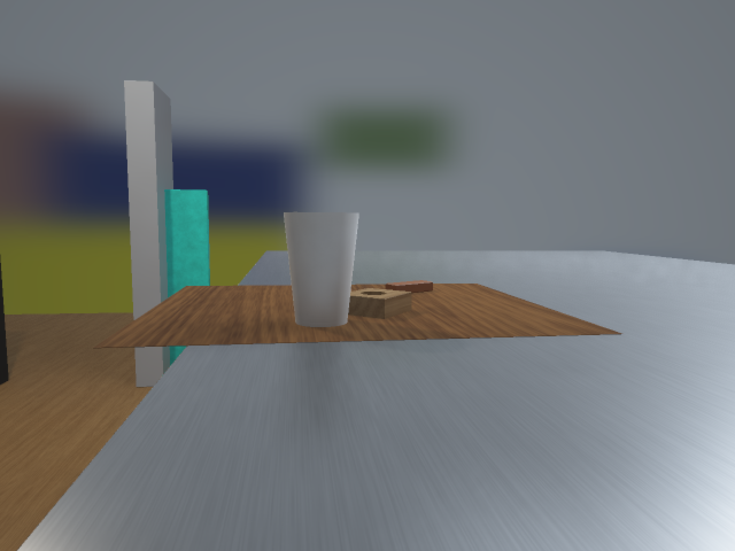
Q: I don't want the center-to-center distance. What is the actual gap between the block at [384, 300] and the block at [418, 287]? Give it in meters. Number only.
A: 0.092
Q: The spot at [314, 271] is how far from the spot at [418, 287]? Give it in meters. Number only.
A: 0.265
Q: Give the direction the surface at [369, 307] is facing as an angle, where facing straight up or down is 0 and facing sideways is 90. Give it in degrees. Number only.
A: 90
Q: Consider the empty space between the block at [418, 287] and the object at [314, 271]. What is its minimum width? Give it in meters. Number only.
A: 0.171
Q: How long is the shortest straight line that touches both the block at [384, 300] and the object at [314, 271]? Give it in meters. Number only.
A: 0.019
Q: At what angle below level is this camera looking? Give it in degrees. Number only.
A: 6
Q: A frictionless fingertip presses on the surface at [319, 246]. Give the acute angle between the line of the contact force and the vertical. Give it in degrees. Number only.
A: 84
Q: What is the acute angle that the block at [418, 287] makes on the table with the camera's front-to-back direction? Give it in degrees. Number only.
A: 52
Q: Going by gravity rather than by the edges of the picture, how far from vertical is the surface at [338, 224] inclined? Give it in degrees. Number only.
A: 6
